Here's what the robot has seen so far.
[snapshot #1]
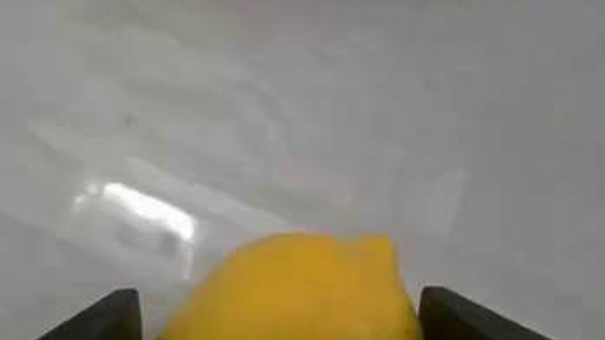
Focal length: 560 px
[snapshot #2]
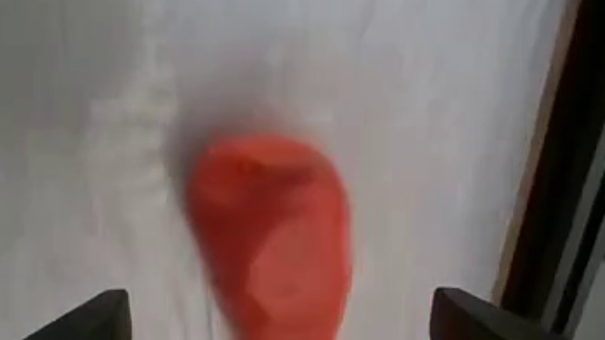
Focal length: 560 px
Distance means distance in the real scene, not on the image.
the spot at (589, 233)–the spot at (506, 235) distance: 29 millimeters
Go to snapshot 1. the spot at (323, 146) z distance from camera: 139 millimeters
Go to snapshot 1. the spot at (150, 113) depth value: 135 millimeters
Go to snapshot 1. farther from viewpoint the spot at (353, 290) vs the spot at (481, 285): the spot at (481, 285)
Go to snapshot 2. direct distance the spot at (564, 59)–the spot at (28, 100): 148 millimeters
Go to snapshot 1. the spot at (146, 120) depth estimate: 135 millimeters
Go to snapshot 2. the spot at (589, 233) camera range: 203 millimeters
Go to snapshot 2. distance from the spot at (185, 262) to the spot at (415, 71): 82 millimeters
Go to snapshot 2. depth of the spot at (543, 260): 209 millimeters
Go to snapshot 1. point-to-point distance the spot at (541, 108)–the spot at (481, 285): 48 millimeters
